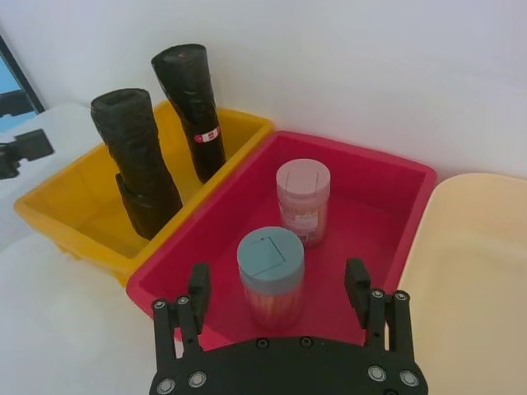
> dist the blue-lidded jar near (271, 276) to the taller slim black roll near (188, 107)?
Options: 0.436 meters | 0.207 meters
0.207 meters
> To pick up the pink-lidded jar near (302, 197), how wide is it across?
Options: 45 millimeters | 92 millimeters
45 millimeters
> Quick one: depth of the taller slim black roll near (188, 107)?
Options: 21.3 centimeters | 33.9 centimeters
33.9 centimeters
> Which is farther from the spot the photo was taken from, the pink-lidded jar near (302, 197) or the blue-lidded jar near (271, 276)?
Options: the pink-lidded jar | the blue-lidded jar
the pink-lidded jar
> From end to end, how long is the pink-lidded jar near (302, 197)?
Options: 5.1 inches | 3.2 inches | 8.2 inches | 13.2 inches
3.2 inches
